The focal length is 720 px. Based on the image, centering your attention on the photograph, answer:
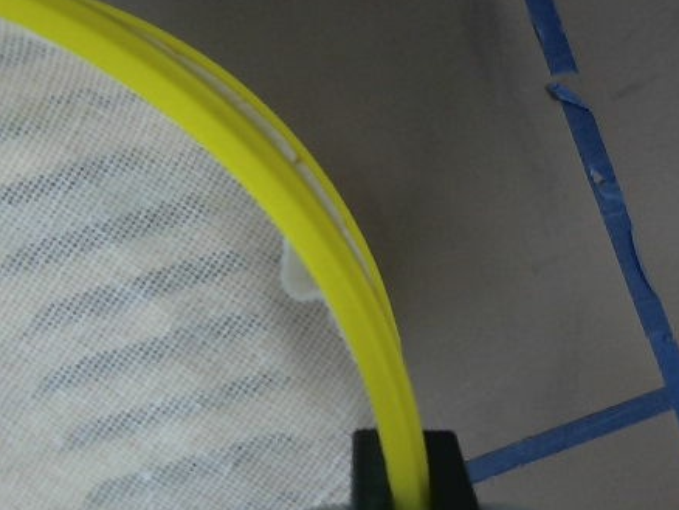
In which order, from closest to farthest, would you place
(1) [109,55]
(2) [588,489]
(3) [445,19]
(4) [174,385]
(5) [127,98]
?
(1) [109,55]
(5) [127,98]
(4) [174,385]
(3) [445,19]
(2) [588,489]

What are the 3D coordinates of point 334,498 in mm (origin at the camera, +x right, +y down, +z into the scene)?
(-1, 55, 168)

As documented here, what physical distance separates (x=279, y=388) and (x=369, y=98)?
5.53 inches

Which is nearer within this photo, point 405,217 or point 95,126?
point 95,126

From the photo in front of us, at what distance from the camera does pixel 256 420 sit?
0.555ft

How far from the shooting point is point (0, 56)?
14.7cm

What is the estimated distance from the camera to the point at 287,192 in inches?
4.56

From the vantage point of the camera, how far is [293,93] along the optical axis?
27.1cm

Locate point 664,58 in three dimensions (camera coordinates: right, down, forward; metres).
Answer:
(0.123, -0.074, 0.267)

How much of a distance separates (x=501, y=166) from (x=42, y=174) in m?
0.17

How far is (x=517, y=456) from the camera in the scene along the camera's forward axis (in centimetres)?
29.3

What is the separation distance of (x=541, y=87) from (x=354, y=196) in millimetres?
82

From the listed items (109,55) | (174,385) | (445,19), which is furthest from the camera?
(445,19)

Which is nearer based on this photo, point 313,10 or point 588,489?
point 313,10

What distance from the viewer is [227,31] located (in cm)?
26.7

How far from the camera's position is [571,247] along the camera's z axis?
27.9 centimetres

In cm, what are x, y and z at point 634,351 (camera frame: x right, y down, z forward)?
(11.6, 3.8, 28.5)

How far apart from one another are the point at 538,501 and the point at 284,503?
0.529 ft

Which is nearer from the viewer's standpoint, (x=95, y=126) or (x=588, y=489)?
(x=95, y=126)

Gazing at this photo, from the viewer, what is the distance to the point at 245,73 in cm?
27.0

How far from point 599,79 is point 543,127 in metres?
0.03

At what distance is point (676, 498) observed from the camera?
0.29 m

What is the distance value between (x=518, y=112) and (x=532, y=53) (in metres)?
0.02
